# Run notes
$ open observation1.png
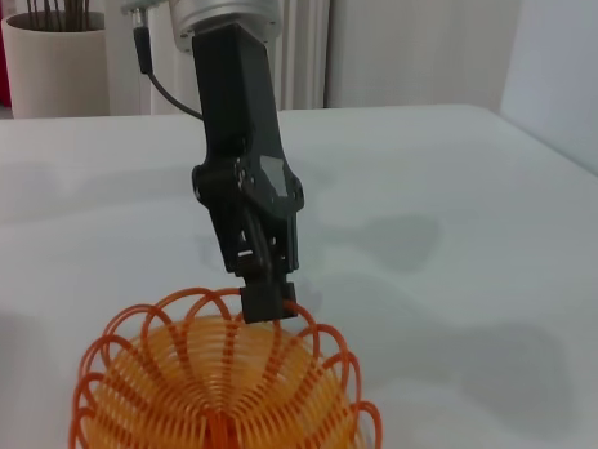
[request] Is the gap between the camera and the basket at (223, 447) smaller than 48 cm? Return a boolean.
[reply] true
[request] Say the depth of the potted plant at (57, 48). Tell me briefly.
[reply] Approximately 236.2 cm.
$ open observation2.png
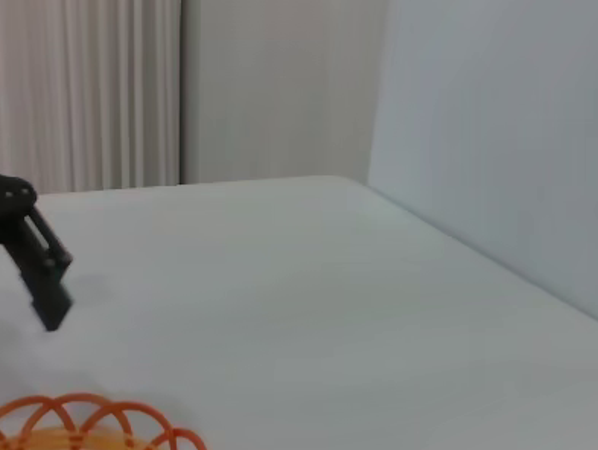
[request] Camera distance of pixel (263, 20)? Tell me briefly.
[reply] About 134.5 cm from the camera.
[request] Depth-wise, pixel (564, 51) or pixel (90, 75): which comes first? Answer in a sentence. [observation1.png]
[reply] The nearer one is pixel (564, 51).
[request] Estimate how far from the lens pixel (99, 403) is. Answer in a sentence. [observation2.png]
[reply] It's roughly 41.3 cm from the lens.
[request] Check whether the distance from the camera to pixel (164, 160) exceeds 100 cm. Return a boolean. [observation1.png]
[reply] false
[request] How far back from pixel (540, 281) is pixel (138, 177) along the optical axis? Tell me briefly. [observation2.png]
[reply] About 109.2 cm.
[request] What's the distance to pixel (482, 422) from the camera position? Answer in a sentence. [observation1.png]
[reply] I'd estimate 38.4 cm.
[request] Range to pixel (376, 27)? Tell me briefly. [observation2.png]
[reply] Approximately 103.2 cm.
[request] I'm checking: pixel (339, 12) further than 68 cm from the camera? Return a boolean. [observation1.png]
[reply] true
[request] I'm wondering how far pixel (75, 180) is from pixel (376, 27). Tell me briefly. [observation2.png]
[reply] About 95.6 cm apart.
